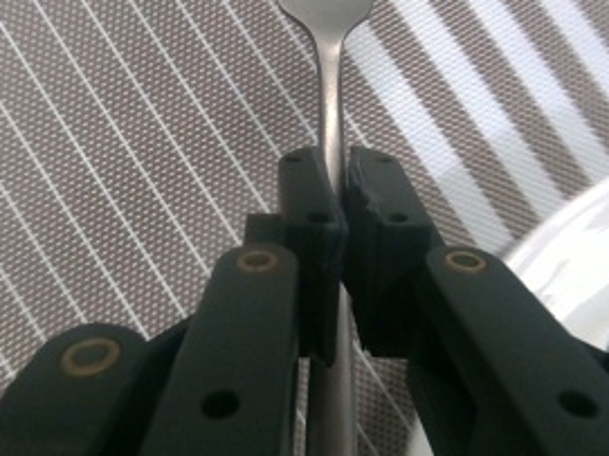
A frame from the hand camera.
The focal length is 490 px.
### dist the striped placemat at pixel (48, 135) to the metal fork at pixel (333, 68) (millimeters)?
89

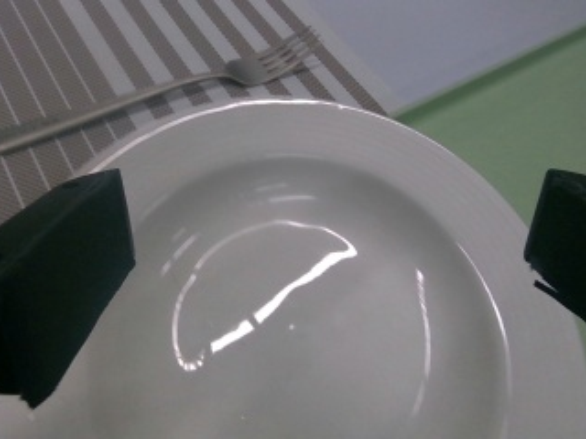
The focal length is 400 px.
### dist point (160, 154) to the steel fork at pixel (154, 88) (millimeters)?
75

